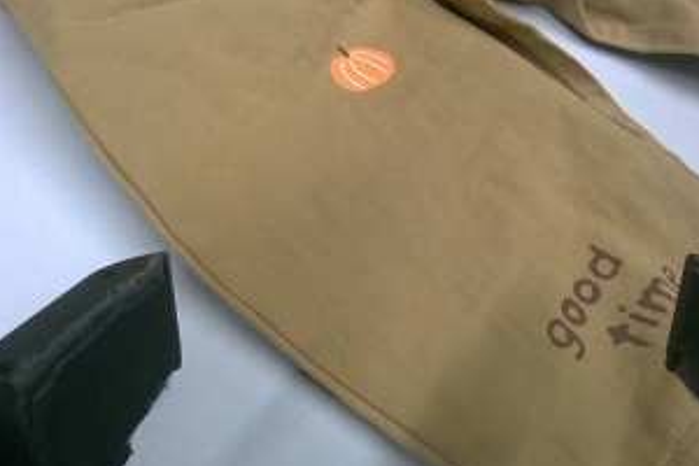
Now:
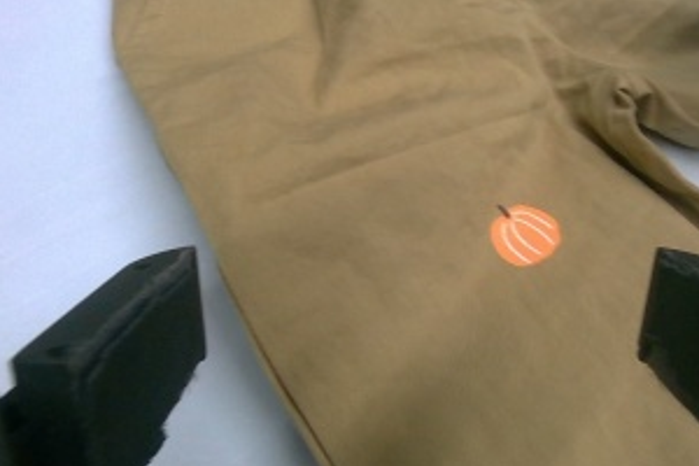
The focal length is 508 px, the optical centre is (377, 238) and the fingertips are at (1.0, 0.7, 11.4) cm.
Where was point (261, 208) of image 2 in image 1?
[89, 25]
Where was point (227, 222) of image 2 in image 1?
[54, 35]
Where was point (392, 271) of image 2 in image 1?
[227, 85]
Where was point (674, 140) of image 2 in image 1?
out of view
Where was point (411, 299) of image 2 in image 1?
[247, 109]
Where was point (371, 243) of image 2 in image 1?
[204, 61]
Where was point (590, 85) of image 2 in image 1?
out of view
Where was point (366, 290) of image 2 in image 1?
[200, 97]
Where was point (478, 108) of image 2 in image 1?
out of view
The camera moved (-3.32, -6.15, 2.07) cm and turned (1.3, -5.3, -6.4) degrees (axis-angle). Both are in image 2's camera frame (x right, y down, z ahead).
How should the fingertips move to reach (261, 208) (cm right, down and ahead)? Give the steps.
In image 1: (89, 25)
Lens distortion: small
Without the rotation = (89, 25) rotated by (-1.3, 5.3, 6.4) degrees = (173, 21)
Parallax in y = 21 - 208 = -187 px
Pixels from centre = 21 - 238 = -217 px
Depth = (focal length * move down - pixels from centre * move ahead) / parallax = (508 * (-6.15) - (-217) * 2.07) / (-187) = (-3124.2 - (-449.19)) / (-187) = -2675.01 / (-187) = 14.3 cm
Right of the camera = (x - centre x) * depth / focal length = (261 - 377) * 14.3 / 508 = -3.3 cm
Down from the camera = (y - centre y) * depth / focal length = (208 - 238) * 14.3 / 508 = -0.8 cm
Offset = (right, down, depth) - fingertips = (-3.3, -0.8, 14.3) - (1.0, 0.7, 11.4) = (-4.3, -1.5, 2.9) cm
Between the fingers? no
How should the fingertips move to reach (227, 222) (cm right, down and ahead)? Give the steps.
In image 1: (54, 35)
Lens distortion: small
Without the rotation = (54, 35) rotated by (-1.3, 5.3, 6.4) degrees = (141, 28)
Parallax in y = 28 - 222 = -194 px
Pixels from centre = 28 - 238 = -210 px
Depth = (focal length * move down - pixels from centre * move ahead) / parallax = (508 * (-6.15) - (-210) * 2.07) / (-194) = (-3124.2 - (-434.7)) / (-194) = -2689.5 / (-194) = 13.9 cm
Right of the camera = (x - centre x) * depth / focal length = (227 - 377) * 13.9 / 508 = -4.1 cm
Down from the camera = (y - centre y) * depth / focal length = (222 - 238) * 13.9 / 508 = -0.4 cm
Offset = (right, down, depth) - fingertips = (-4.1, -0.4, 13.9) - (1.0, 0.7, 11.4) = (-5.1, -1.1, 2.5) cm
Between the fingers? no
